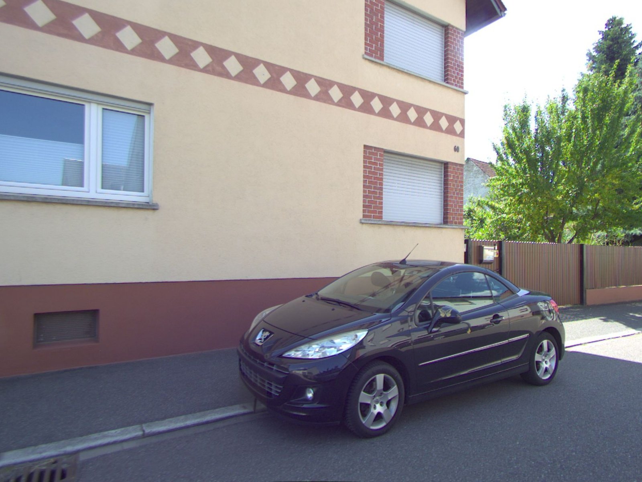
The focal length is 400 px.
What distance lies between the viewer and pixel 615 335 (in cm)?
723

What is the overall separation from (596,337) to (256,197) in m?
6.47

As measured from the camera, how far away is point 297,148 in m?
6.33

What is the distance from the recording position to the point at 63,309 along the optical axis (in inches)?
184

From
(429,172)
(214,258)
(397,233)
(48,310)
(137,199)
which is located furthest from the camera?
(429,172)

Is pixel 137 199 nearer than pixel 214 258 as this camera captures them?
Yes

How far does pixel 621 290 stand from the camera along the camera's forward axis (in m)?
12.5

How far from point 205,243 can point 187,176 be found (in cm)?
91

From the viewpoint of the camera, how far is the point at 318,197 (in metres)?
6.56

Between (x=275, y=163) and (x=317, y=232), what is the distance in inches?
50.5

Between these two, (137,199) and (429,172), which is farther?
(429,172)

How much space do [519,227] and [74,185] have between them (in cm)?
1247

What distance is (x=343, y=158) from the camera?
268 inches

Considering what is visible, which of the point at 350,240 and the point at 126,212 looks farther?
the point at 350,240

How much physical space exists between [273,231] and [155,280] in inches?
72.3

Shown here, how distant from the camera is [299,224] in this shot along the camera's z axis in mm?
6362

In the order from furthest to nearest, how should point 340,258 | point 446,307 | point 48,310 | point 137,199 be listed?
1. point 340,258
2. point 137,199
3. point 48,310
4. point 446,307

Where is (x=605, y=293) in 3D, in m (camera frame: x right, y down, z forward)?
(8.59, 1.52, 11.98)

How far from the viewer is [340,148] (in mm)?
6807

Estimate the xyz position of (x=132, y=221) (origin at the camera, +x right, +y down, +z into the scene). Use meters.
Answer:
(-2.39, -0.24, 4.98)

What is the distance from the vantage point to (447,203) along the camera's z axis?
27.3 feet

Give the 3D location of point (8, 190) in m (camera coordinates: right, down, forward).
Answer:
(-3.52, -0.54, 4.43)

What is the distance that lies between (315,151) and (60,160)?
3.55m
